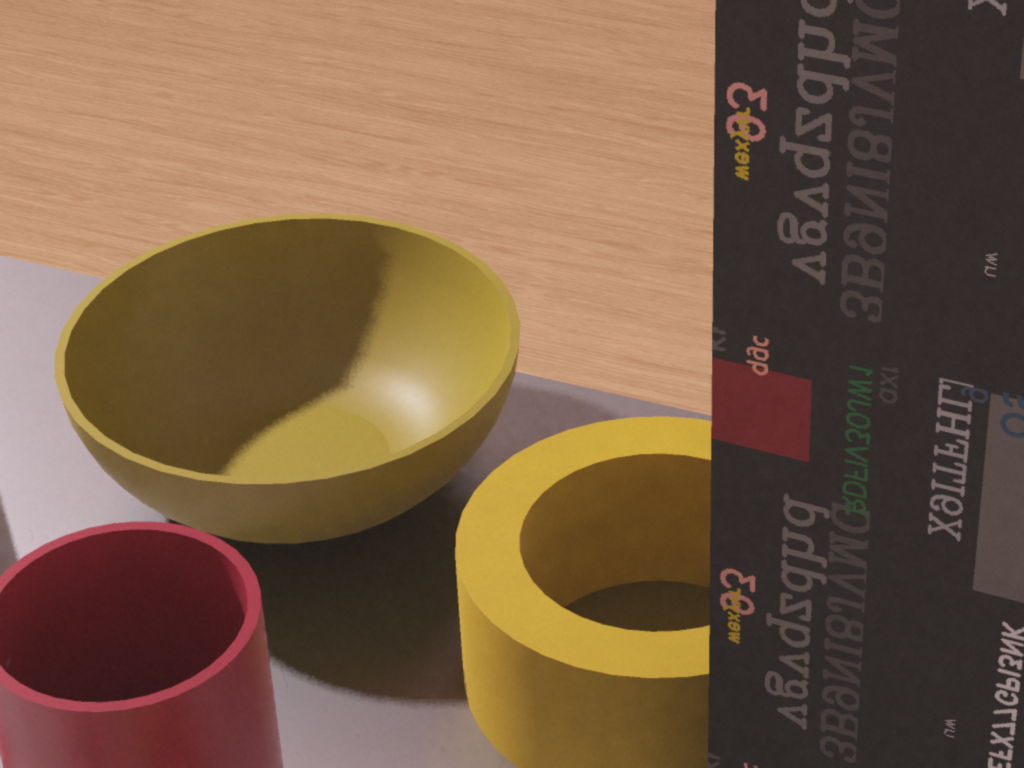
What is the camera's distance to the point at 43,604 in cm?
59.3

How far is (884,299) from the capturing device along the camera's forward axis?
0.50 metres

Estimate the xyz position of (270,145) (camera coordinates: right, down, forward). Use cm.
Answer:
(-26.7, -26.4, 276.2)

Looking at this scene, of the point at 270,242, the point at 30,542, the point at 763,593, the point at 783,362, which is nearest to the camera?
the point at 783,362

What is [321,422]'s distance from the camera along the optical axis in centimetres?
80.6

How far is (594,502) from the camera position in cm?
72.0

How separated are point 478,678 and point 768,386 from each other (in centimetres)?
18.7

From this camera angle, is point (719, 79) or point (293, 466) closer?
point (719, 79)

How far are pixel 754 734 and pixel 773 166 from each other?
6.15 inches

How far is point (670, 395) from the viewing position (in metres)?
2.36

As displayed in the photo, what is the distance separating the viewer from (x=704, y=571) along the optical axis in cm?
73.6

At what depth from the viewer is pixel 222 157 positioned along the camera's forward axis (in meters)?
2.75

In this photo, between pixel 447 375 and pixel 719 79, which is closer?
pixel 719 79

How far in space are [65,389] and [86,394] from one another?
2.6 cm

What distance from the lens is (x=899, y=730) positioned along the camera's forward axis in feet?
1.86

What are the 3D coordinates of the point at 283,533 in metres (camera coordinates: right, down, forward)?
(-0.067, 0.044, 0.728)

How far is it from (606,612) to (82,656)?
0.593ft
